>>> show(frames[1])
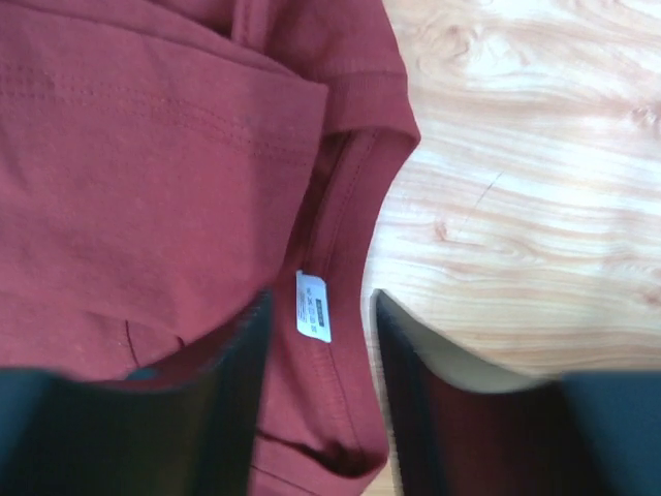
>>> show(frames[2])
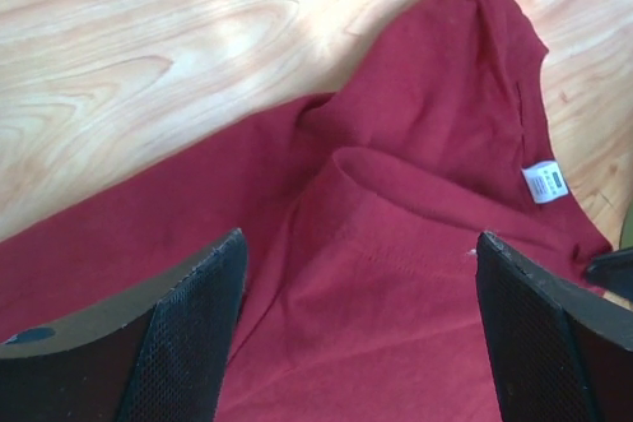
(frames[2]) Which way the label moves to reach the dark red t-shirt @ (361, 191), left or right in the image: left.
